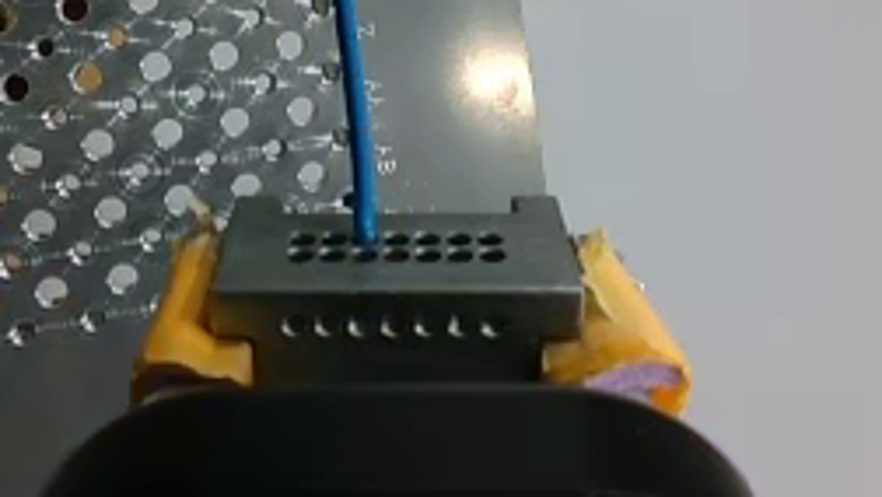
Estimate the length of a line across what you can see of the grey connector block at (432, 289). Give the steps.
Real size: about 4.0 cm
Edge pixels: (211, 292), (578, 288)
Size in the image = sqrt((578 - 211)^2 + (292 - 288)^2) = 367 px
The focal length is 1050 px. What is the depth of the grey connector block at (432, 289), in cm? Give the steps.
Depth = focal length * real size / size in the image = 1050 * 4.0 / 367 = 11.4 cm
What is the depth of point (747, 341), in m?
0.377
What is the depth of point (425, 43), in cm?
32.0
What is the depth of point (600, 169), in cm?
35.6
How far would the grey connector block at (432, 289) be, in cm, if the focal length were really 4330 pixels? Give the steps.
Depth = focal length * real size / size in the image = 4330 * 4.0 / 367 = 47.2 cm
